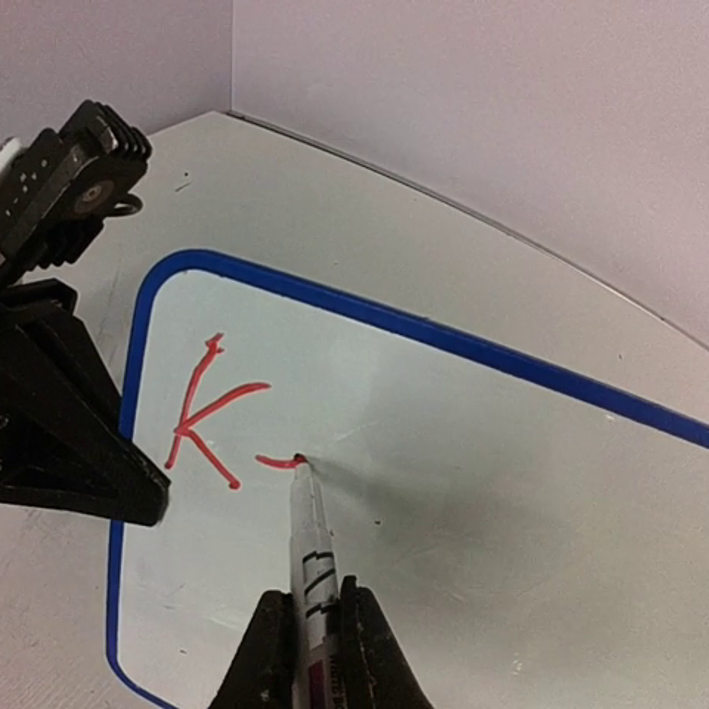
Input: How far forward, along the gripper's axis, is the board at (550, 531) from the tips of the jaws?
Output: Around 3.2 cm
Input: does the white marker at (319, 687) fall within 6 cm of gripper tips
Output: Yes
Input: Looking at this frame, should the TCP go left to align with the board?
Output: No
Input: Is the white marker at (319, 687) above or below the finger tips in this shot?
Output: Below
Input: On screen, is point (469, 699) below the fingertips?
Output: Yes
